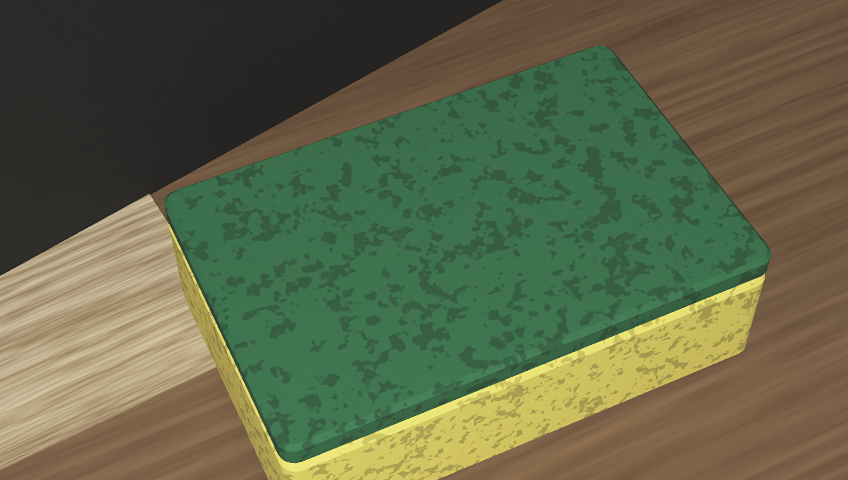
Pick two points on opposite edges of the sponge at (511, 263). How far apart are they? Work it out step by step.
Real size: about 10.9 cm
Edge pixels: (216, 365), (724, 191)
Size in pixels = sqrt((724 - 216)^2 + (365 - 191)^2) = 537 px
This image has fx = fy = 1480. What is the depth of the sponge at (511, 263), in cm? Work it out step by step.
Distance from the camera = focal length * real size / size in pixels = 1480 * 10.9 / 537 = 30.0 cm
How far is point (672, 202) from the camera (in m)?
0.298
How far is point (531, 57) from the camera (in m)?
0.373
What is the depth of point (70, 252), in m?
0.334
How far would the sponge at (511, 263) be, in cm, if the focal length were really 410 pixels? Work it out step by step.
Distance from the camera = focal length * real size / size in pixels = 410 * 10.9 / 537 = 8.3 cm
